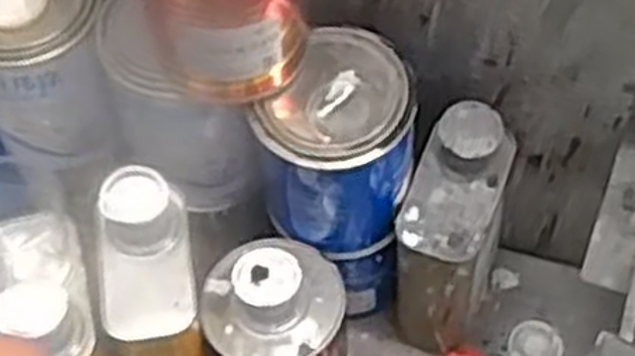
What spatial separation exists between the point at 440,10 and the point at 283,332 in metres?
0.243

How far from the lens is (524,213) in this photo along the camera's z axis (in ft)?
2.860

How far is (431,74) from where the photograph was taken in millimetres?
743

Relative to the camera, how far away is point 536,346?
0.857m

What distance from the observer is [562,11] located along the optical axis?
0.658 metres

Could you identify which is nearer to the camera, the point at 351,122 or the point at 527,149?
the point at 351,122

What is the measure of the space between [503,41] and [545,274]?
0.895 feet

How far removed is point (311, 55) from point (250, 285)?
15.7 centimetres

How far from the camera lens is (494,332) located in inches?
34.16

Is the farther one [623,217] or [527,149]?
[527,149]

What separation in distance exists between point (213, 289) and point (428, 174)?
172 millimetres

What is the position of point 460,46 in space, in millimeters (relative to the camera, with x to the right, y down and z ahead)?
(98, -89, 718)

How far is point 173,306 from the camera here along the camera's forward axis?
70.9 centimetres

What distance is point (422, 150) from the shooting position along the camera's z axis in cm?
75.3

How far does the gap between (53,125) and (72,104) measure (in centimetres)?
3.2

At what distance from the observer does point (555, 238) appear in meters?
0.863

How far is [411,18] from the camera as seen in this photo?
70.6 centimetres

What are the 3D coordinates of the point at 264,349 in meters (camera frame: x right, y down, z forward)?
(-0.036, 0.119, 0.727)

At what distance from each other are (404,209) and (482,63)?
11.4 centimetres

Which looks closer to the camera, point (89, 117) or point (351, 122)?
point (351, 122)

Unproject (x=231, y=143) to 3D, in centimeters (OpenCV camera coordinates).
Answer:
(-5.9, -2.4, 74.9)
